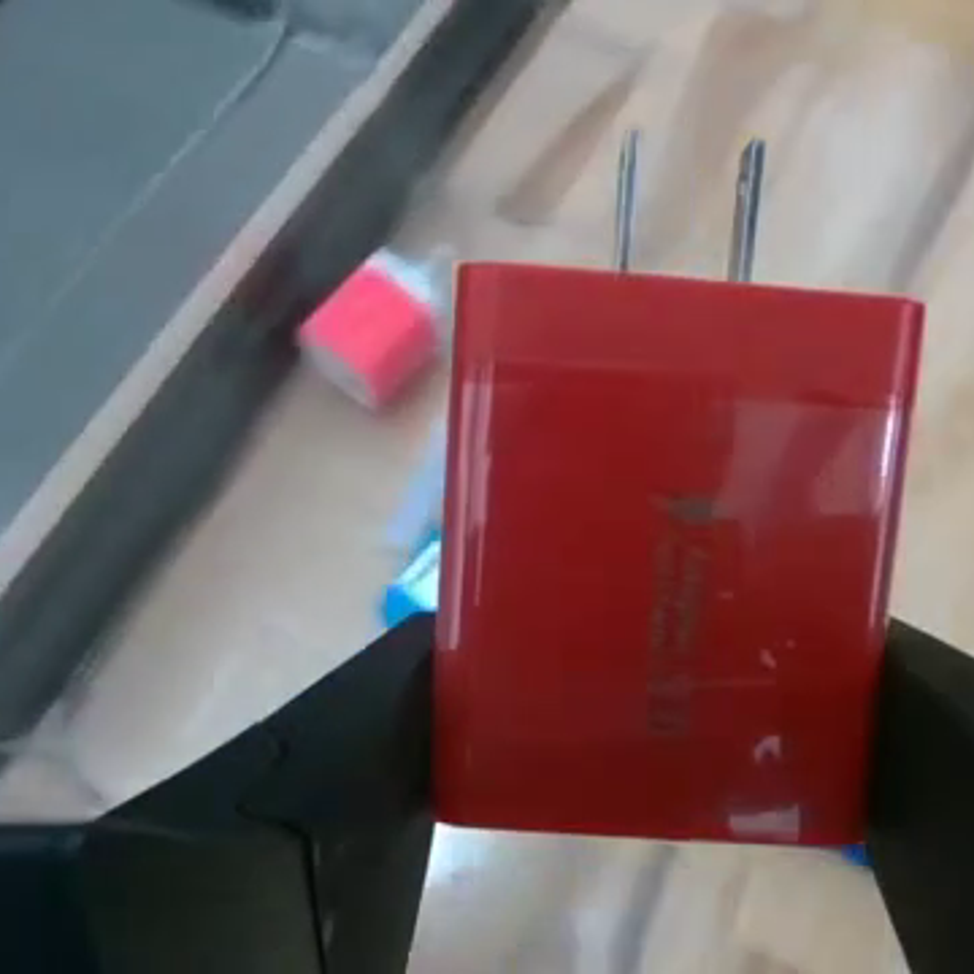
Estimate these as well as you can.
the red charger, width

~4.3 centimetres

